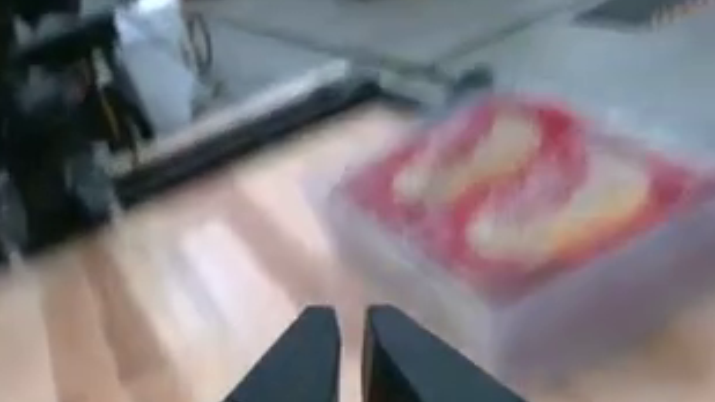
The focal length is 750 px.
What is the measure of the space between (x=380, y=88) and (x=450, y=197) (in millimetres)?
432

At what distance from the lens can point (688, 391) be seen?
1.256 feet

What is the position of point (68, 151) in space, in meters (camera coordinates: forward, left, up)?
(0.722, 0.290, 0.050)

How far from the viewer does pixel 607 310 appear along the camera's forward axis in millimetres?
408

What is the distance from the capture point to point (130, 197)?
31.20 inches

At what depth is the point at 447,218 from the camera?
0.479 metres

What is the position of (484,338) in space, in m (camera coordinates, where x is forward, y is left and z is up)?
(0.387, -0.063, -0.070)

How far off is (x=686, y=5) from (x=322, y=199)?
330.9 cm

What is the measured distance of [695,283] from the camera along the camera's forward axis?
43.3cm

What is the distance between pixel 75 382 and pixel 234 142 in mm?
401

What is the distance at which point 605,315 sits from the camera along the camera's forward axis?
40.8 centimetres

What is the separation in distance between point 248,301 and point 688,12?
3.430 metres

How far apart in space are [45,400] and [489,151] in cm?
35.6

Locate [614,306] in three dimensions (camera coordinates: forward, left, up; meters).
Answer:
(0.409, -0.133, -0.055)

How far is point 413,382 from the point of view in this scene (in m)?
0.084

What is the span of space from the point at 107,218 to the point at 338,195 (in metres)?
0.327

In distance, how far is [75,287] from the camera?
639 mm

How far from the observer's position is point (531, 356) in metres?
0.394
